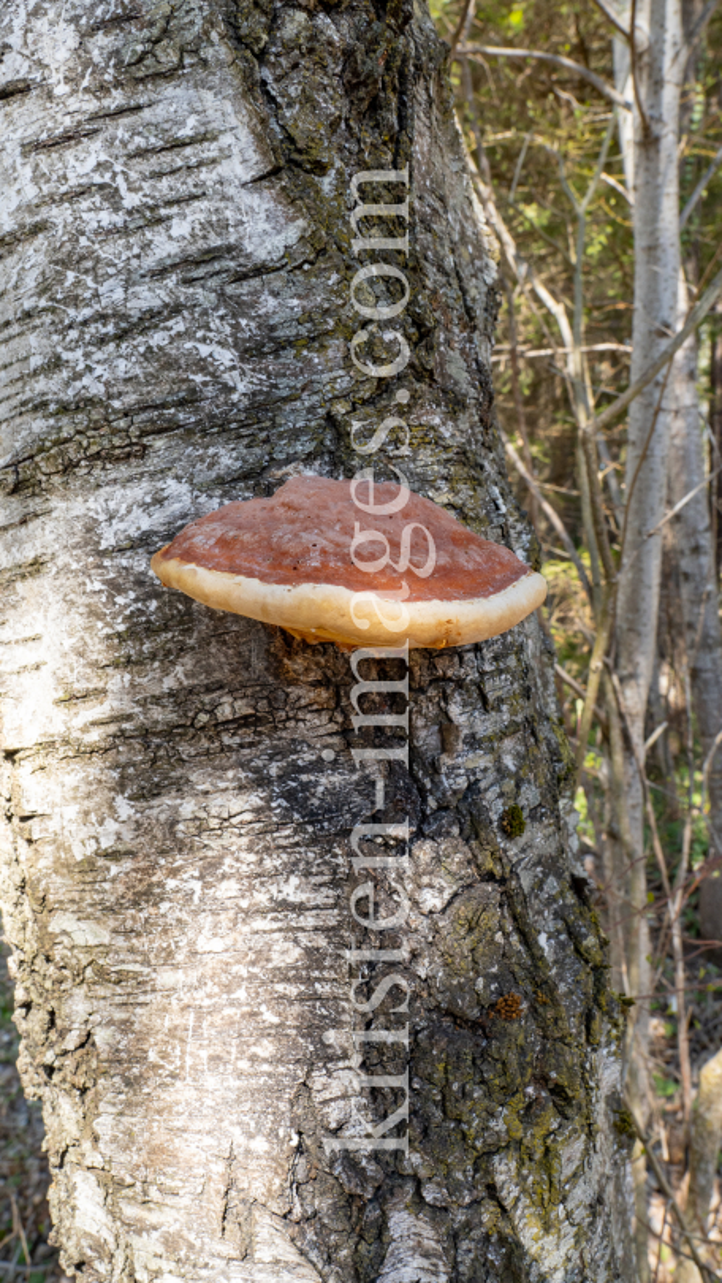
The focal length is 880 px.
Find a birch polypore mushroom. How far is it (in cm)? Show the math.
Position in the image: (350, 566)
Edges: (160, 550), (543, 591)
Span in the image = sqrt((543 - 160)**2 + (591 - 550)**2) = 385 px
Actual span ~ 17.5 cm
Distance from the camera = focal length * actual span / span in the image = 880 * 17.5 / 385 = 40.0 cm
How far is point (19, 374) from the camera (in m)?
0.469
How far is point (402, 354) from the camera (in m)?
0.486
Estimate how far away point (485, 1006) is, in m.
0.451
